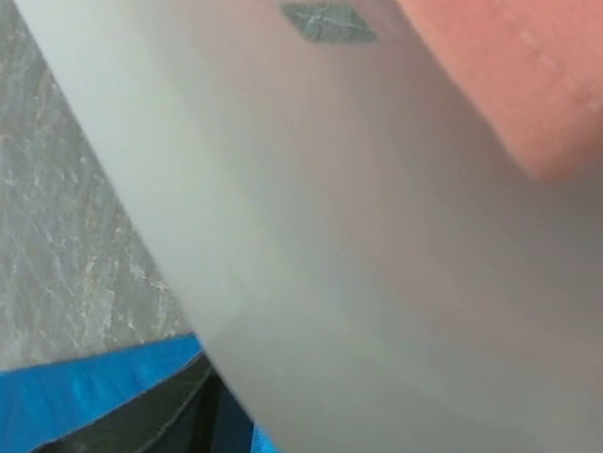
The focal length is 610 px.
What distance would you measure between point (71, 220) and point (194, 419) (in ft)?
0.780

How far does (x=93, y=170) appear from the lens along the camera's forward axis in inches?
11.04

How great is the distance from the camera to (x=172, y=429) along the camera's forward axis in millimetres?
81

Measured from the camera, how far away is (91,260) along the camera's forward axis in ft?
0.959

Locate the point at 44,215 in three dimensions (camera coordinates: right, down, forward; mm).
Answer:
(-135, -5, 326)

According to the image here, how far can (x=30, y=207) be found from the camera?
1.111 feet

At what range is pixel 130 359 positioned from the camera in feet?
0.891

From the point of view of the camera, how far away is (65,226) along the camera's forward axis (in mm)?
309

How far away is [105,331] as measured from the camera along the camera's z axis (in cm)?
29.0

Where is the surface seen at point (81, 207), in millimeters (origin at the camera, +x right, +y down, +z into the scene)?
(-104, -9, 294)

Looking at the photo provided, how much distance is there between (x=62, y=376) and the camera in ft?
1.077

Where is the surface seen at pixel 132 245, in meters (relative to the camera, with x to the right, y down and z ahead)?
(-0.072, 0.008, 0.263)

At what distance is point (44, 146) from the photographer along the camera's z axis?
316mm
